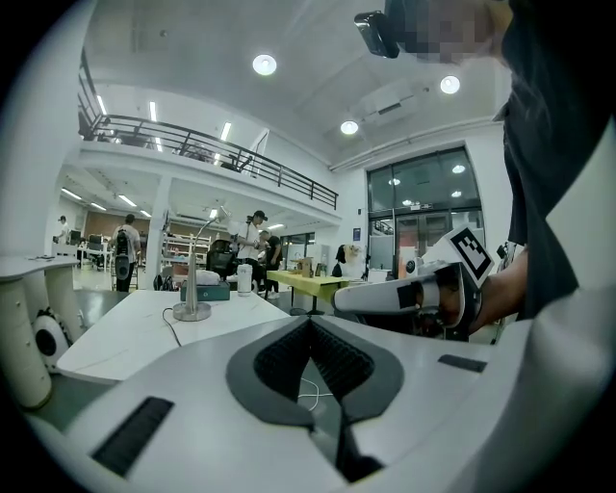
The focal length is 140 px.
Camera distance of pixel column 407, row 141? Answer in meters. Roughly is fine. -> 3.41 meters
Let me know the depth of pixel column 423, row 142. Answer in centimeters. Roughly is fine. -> 318 centimeters
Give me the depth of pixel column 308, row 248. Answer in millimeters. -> 5907 millimeters
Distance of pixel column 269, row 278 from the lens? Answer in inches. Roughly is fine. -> 88 inches
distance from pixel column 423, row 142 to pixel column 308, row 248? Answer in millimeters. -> 5561 millimeters
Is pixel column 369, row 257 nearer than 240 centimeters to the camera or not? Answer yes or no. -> no
